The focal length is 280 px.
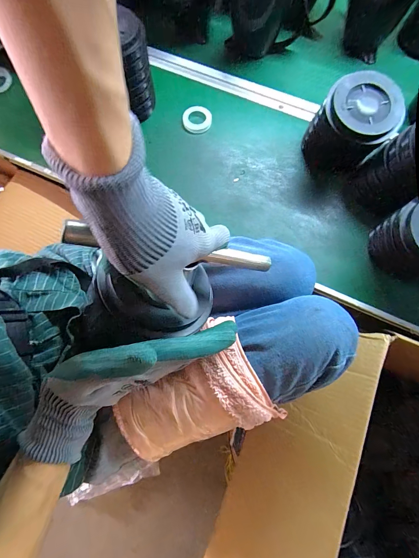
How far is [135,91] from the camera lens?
1.725 feet

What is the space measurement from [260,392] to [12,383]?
0.248 m

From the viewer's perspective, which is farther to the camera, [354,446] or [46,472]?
[354,446]

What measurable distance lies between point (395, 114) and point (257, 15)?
1.231 ft

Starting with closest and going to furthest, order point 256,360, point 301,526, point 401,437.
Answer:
point 256,360 → point 301,526 → point 401,437

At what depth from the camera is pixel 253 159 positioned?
552 millimetres

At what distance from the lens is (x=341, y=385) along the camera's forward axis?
0.452m

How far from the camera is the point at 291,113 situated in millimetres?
598

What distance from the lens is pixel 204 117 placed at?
1.863ft

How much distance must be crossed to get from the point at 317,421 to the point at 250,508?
7.29 inches

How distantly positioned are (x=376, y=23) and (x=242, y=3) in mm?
290

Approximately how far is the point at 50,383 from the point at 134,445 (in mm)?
161

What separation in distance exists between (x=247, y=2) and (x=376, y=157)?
41.6 cm

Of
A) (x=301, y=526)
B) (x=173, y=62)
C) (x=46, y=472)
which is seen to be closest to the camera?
(x=46, y=472)

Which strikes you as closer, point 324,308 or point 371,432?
point 324,308

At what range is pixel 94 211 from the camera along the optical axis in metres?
0.146

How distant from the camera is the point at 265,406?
0.317 meters

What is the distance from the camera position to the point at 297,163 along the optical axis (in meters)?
0.551

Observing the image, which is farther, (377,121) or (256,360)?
(377,121)

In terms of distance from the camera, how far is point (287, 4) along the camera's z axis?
55.4 cm

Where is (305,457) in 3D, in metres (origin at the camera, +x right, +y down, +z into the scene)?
(0.152, 0.282, 0.441)

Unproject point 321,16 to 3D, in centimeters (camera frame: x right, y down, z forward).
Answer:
(25.3, -59.2, 62.8)

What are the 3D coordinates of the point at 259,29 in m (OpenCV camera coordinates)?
(0.107, -0.538, 0.599)
